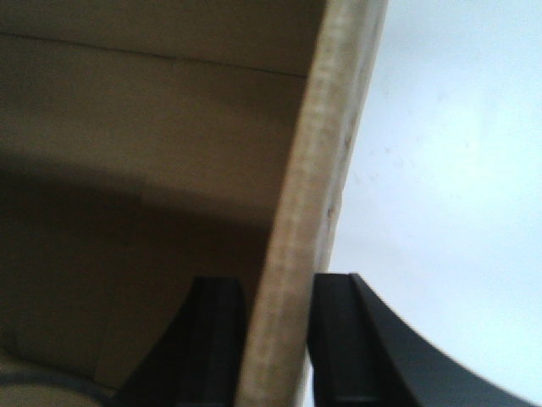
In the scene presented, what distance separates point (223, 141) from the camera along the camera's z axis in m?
0.340

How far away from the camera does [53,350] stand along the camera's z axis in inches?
12.96

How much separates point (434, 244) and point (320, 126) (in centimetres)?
38.0

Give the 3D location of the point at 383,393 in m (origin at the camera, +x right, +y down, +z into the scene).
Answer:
(0.019, 0.034, 0.072)

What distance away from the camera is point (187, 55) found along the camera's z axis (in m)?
0.349

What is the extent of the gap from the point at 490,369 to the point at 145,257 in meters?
0.319

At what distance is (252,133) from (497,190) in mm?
276

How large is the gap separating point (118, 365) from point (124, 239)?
0.095m

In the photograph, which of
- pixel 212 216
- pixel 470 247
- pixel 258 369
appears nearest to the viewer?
pixel 258 369

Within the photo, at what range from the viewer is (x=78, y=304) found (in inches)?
13.15

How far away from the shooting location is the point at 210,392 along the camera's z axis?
0.239 ft

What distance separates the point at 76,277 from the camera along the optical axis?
0.339m

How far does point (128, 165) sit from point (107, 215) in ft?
0.144

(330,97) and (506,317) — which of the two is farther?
(506,317)

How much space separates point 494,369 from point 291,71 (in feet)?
1.042

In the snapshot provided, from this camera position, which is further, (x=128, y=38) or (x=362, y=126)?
(x=362, y=126)

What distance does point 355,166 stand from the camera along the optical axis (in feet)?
1.526

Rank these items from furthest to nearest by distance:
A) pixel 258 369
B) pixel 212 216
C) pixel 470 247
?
pixel 470 247 > pixel 212 216 > pixel 258 369

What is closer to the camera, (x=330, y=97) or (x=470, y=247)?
(x=330, y=97)

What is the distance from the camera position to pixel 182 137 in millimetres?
347

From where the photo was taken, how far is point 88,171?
1.161ft

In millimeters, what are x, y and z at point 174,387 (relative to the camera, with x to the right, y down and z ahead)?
(-17, 34, 73)

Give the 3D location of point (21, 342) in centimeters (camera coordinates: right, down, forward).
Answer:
(-19.6, 12.0, 33.5)
